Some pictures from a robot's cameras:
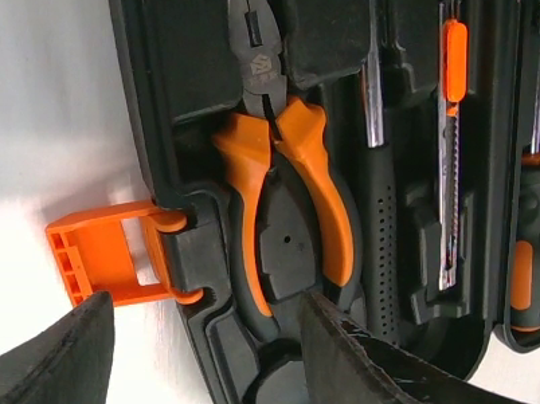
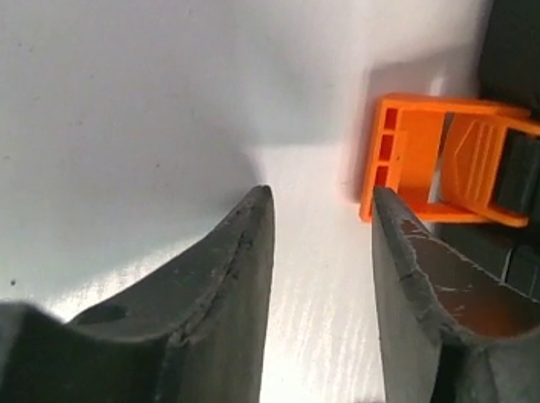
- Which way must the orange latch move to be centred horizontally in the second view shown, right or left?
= left
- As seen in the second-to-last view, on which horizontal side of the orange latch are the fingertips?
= right
